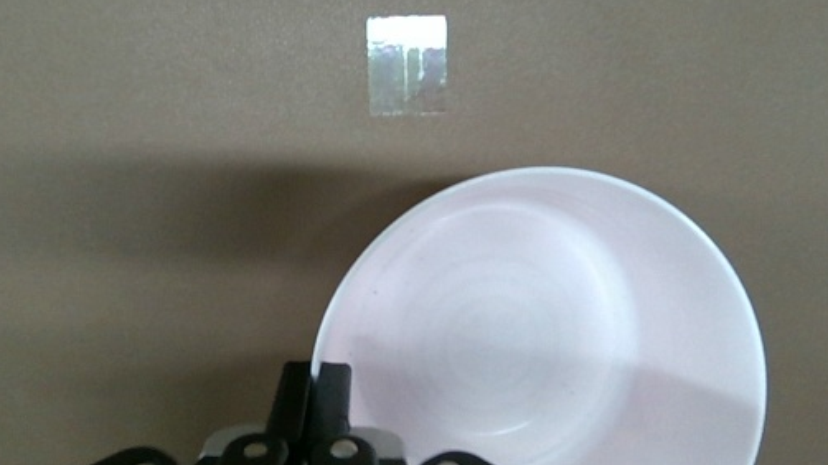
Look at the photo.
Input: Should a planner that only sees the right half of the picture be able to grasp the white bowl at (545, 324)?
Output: yes
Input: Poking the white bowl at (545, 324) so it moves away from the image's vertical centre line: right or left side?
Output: left
